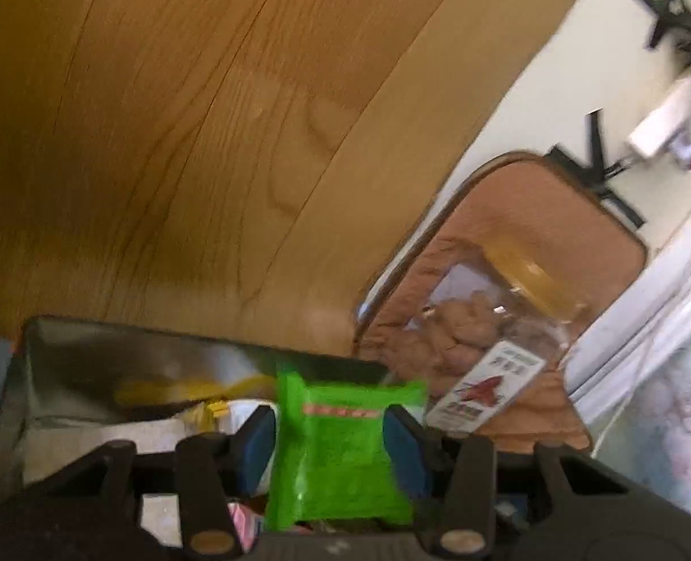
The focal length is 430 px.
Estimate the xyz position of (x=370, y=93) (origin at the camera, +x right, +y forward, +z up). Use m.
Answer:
(0.016, 0.241, 0.115)

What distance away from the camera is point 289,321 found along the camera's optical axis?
34.2 cm

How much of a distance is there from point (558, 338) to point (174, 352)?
259mm

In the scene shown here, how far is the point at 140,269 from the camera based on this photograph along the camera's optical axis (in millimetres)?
269

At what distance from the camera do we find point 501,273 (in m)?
0.274

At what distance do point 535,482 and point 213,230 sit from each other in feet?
0.809

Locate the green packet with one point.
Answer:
(341, 449)

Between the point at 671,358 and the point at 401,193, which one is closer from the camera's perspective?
the point at 401,193

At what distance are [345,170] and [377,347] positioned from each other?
15.8 centimetres

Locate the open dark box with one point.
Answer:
[59, 375]

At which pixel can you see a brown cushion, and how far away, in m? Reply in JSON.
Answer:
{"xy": [543, 222], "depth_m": 0.337}

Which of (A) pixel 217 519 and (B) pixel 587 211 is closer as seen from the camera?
(A) pixel 217 519

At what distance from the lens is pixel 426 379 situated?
299mm

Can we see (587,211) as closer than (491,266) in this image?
No

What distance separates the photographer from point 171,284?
286 mm

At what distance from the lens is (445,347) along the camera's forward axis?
0.291 metres

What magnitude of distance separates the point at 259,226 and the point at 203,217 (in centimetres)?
3.9

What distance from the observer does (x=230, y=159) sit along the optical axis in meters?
0.244

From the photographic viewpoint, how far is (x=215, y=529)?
0.193ft

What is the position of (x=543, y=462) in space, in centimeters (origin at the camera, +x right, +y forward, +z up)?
(4.3, 7.9, -3.9)
